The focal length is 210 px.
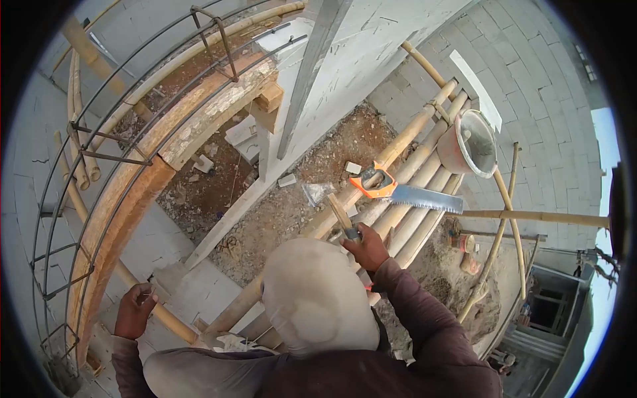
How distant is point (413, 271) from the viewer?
10.072ft

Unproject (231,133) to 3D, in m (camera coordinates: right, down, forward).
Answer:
(-0.869, -0.849, 1.904)

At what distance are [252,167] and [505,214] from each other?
2.734 meters

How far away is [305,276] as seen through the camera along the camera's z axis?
9.50 inches

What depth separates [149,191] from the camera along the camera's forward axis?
0.246 m

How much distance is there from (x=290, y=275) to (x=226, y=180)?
2.340 meters

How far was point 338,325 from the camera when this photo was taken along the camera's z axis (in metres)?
0.257

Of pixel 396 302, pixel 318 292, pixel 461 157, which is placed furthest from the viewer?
pixel 461 157

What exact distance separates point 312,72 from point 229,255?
7.642 feet

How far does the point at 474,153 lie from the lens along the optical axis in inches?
28.53

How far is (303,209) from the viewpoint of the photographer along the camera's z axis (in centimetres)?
268.5

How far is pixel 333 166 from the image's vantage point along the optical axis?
2683 mm

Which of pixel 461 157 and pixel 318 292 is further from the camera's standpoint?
pixel 461 157

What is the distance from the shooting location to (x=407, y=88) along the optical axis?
202.2 centimetres

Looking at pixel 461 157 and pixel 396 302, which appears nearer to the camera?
pixel 396 302

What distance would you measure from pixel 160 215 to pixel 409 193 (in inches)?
97.62

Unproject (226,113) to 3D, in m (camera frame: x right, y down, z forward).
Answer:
(-0.146, -0.168, 0.290)

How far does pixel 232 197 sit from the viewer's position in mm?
2383

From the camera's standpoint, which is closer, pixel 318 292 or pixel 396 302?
pixel 318 292

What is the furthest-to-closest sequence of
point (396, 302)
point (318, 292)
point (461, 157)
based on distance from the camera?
point (461, 157) > point (396, 302) > point (318, 292)

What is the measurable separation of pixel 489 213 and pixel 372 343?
1.643 m

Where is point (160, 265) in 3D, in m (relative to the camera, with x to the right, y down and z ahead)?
(-1.217, 0.407, 1.249)

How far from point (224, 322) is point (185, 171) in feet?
7.087
